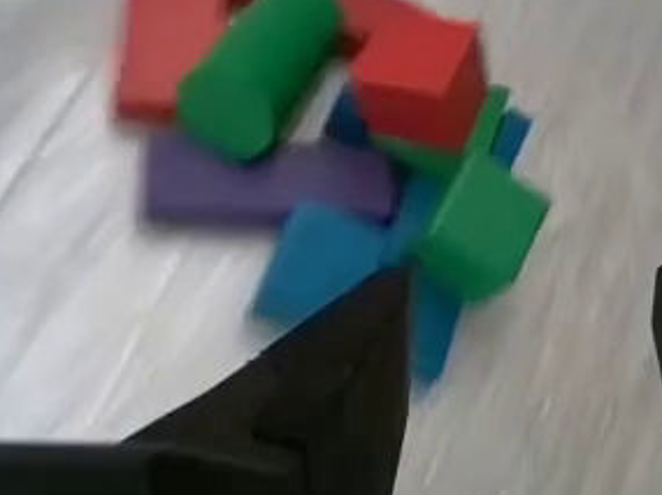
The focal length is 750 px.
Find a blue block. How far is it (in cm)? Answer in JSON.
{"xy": [331, 245], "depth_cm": 21.2}
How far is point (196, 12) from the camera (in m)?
0.241
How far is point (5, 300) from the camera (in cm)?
20.5
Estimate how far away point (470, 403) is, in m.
0.239
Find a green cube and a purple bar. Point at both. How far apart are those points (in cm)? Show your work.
Green cube: pixel (475, 242), depth: about 21.2 cm
Purple bar: pixel (200, 189), depth: about 21.9 cm
Offset in the image plane: about 8.1 cm
Depth offset = 21.9 - 21.2 = 0.7 cm
Total distance = sqrt(offset in the image plane^2 + depth offset^2) = sqrt(8.1^2 + 0.7^2) = 8.1 cm
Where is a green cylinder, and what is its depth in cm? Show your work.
Position in the image: (242, 91)
Edges: (221, 35), (305, 91)
Size in pixels = sqrt((305 - 221)^2 + (91 - 35)^2) = 101 px
Real size: about 2.8 cm
Depth = focal length * real size / size in pixels = 750 * 2.8 / 101 = 20.8 cm
